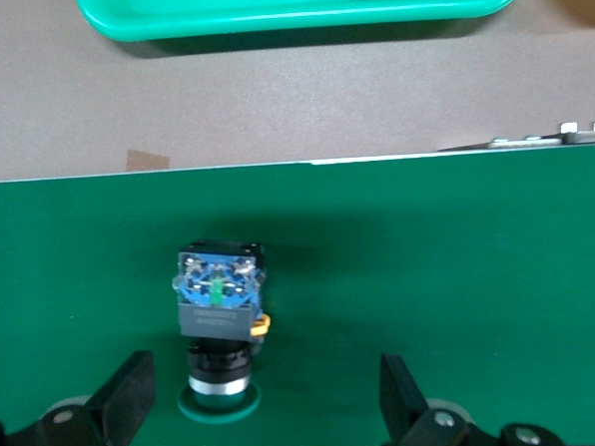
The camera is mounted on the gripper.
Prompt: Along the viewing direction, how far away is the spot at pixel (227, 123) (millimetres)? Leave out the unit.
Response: 248

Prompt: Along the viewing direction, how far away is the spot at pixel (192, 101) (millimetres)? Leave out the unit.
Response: 248

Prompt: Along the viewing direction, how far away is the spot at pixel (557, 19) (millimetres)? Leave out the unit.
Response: 225

